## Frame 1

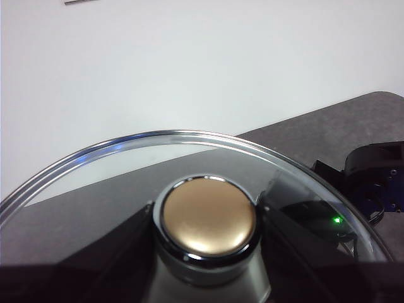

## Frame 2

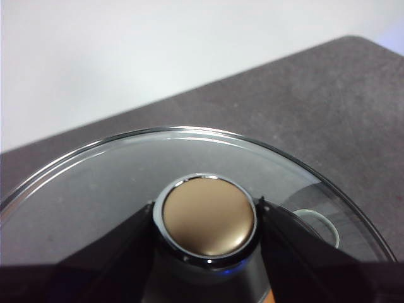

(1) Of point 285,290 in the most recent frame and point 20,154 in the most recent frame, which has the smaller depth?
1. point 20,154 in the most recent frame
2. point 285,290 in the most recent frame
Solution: 2.
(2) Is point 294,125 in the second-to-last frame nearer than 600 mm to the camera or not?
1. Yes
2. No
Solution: 2.
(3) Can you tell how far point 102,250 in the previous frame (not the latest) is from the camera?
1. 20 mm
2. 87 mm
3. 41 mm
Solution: 2.
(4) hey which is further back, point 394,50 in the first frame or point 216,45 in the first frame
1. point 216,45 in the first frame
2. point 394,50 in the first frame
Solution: 2.
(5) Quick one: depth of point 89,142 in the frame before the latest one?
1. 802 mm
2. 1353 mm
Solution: 1.
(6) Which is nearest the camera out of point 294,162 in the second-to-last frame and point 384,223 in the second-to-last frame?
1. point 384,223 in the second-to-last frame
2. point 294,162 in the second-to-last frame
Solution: 2.
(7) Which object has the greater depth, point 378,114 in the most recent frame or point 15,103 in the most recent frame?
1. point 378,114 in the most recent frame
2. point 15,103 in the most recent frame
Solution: 1.
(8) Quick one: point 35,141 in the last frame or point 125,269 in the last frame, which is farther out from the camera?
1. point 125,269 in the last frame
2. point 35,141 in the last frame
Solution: 2.
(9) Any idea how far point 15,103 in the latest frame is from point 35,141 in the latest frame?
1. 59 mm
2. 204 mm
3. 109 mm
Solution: 3.
